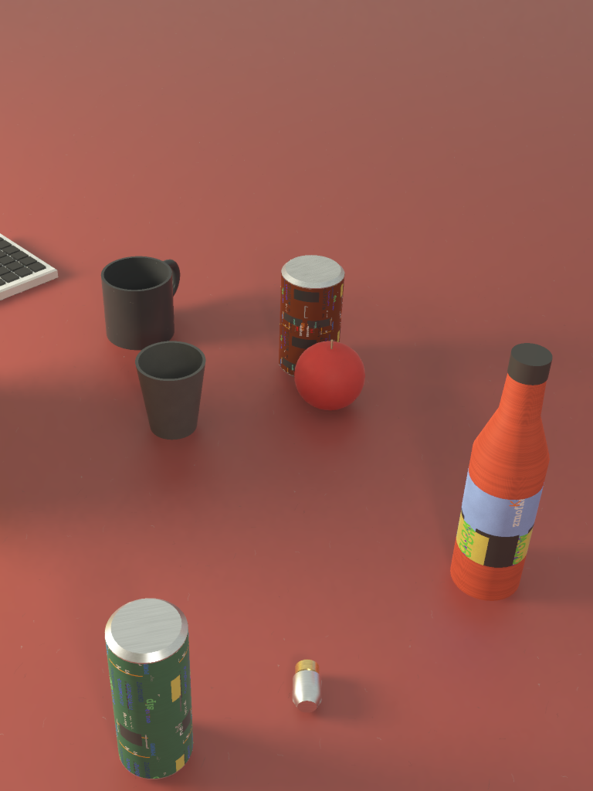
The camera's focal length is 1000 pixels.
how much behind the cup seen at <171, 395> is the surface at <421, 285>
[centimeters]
30.5 centimeters

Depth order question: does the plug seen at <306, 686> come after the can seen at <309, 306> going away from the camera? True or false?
False

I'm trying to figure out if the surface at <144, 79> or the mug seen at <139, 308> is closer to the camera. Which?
The mug seen at <139, 308>

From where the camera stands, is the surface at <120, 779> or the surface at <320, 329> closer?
The surface at <120, 779>

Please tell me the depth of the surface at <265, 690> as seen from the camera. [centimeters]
76.6 centimeters

